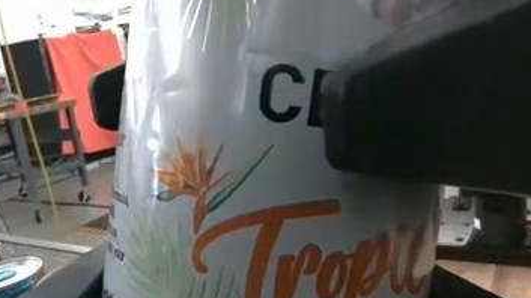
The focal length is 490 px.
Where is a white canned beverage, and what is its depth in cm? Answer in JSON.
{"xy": [273, 255], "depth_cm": 6.6}
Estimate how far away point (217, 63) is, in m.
0.066
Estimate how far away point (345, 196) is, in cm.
6.6
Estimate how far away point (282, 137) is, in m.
0.065
